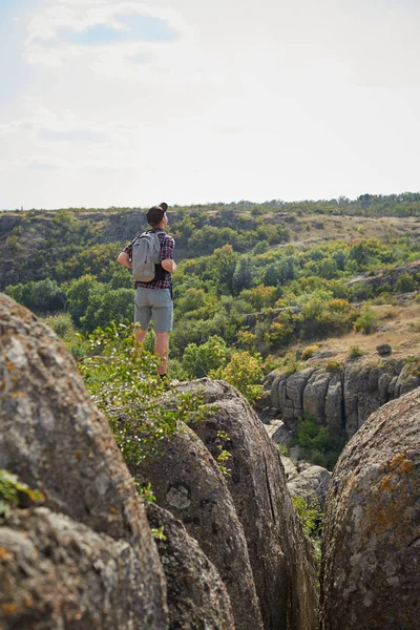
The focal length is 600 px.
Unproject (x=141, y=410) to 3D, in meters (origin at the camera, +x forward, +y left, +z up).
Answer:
(5.93, 0.67, -0.93)

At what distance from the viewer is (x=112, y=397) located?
581 cm

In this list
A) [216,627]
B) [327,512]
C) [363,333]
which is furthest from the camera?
[363,333]

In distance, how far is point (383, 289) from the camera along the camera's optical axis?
6862 cm

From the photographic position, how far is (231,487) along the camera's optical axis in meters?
7.00

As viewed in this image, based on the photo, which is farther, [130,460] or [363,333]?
[363,333]

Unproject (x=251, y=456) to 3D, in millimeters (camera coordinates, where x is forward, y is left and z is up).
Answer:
(7305, -501, -1706)

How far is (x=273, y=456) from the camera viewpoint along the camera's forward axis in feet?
28.1

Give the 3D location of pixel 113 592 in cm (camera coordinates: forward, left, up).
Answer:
(307, 49, -141)

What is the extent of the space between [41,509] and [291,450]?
43.9 meters

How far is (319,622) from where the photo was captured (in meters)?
6.92

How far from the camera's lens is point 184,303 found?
75.1m

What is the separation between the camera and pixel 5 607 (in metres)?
2.40

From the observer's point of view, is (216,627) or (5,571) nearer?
(5,571)

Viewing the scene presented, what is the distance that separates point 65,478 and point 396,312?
194 feet

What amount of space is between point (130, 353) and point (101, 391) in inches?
18.3

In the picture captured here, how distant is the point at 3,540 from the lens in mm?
2605

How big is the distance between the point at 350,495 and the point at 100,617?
4.57 meters

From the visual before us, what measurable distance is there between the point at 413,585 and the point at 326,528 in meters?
1.49

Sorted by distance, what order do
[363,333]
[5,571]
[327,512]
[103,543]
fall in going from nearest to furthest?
1. [5,571]
2. [103,543]
3. [327,512]
4. [363,333]

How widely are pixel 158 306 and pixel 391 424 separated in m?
3.49

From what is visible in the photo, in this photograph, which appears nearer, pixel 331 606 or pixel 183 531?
pixel 183 531

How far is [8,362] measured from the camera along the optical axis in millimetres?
3221
